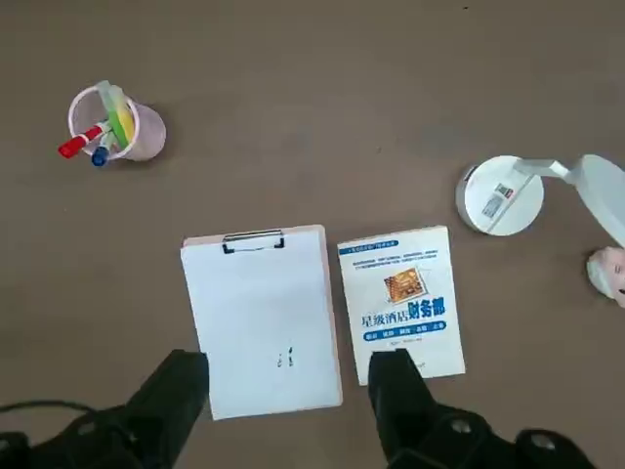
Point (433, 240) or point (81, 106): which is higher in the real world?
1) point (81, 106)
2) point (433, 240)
1)
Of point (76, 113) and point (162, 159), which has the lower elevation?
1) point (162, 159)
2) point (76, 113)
1)
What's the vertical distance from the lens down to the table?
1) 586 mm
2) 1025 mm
1)
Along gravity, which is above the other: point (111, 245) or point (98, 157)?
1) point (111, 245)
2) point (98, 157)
2)
